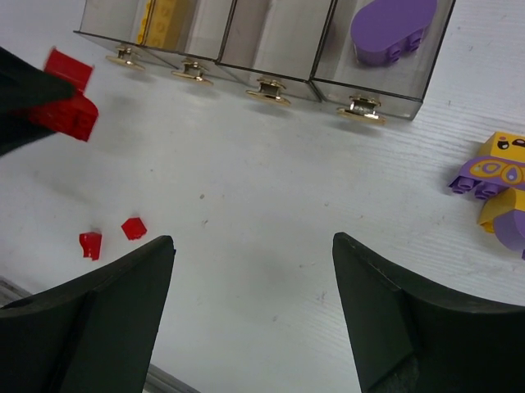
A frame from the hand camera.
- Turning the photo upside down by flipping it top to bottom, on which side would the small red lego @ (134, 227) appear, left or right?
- left
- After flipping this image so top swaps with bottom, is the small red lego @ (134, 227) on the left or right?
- left
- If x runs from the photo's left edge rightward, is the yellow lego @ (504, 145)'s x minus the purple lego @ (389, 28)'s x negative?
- no
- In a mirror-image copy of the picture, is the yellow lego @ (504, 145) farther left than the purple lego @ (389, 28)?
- yes
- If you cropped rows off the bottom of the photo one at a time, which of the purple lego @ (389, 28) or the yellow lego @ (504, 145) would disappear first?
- the yellow lego
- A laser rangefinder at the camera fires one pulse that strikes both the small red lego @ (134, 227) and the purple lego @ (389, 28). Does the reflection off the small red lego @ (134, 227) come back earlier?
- no
